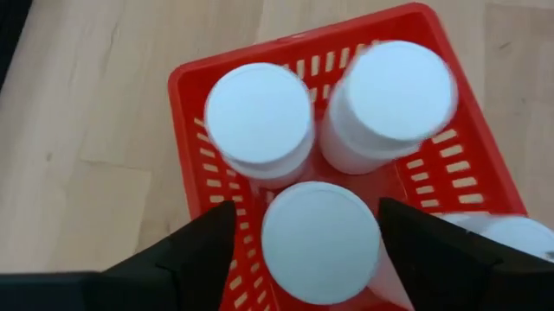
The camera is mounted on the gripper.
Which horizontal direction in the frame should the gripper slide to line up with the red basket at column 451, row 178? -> right
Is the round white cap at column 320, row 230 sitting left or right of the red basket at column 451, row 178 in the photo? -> left
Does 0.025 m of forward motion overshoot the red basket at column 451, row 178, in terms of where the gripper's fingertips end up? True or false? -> True
